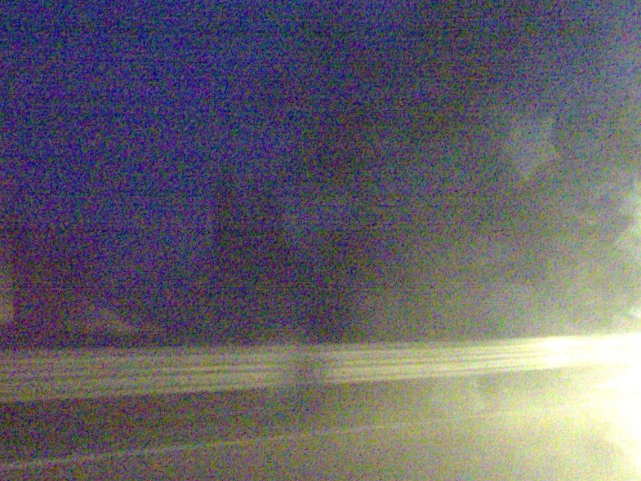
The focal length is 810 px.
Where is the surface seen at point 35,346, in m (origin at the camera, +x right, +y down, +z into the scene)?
(-4.13, 1.51, 12.00)

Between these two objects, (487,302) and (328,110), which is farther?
(487,302)

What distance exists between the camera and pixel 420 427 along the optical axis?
11.3 m

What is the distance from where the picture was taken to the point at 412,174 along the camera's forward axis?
127 ft

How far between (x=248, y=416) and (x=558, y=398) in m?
6.31

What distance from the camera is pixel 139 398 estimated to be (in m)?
13.8

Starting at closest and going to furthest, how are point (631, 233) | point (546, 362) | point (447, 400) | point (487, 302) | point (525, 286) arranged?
point (447, 400) < point (546, 362) < point (487, 302) < point (631, 233) < point (525, 286)

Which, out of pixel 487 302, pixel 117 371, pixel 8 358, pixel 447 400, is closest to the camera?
pixel 8 358

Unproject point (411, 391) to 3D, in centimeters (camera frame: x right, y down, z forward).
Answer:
(188, 297, 1629)

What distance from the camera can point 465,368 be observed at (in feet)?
57.0

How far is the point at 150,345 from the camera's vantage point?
13.1m

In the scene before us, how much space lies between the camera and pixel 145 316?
1958 inches

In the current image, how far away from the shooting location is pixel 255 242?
38.3 m

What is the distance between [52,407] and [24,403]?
0.82 metres

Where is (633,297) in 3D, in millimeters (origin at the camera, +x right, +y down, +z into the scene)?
(10266, 1786, 25881)

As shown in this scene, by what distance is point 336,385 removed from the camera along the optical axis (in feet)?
50.7

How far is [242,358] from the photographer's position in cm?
1413

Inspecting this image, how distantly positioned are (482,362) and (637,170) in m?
16.1

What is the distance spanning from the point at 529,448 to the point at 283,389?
19.8 ft

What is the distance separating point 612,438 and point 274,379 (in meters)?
6.39

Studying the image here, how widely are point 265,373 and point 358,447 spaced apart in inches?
207

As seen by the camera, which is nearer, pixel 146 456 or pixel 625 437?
pixel 146 456

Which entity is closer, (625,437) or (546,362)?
(625,437)
